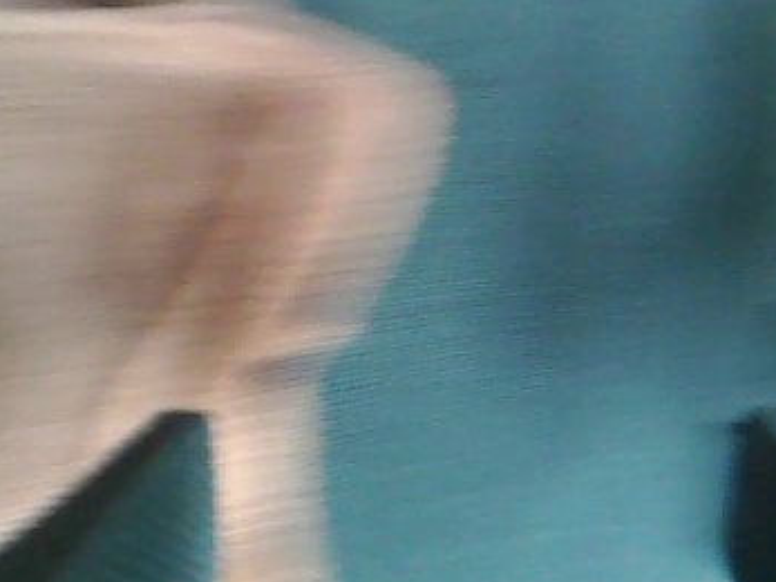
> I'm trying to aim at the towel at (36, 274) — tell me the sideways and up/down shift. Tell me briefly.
Approximately 0.067 m to the left and 0.001 m up.
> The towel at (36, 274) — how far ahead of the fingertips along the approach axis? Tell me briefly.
0.056 m forward.
